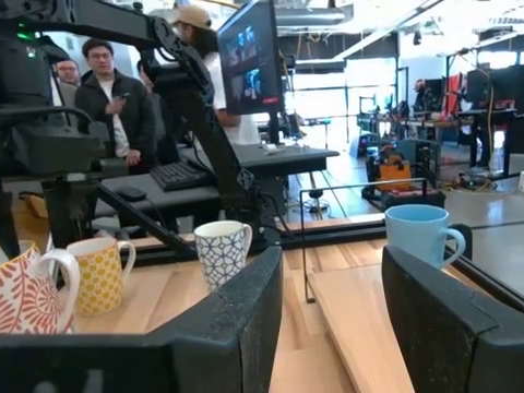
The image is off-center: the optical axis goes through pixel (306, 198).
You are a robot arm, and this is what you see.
[request] where's the blue mug relative to the fingertips? xyz in cm, axes x right, y down, z forward
[reply] 14.5, 2.6, 36.5
[request] In cm, how far is the handle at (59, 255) from the fingertips along x, y and z, given camera axes x right, y down, z forward? Positive values mean it lies in that axis's positive direction from the fingertips.
[reply] -23.4, 3.6, 20.9
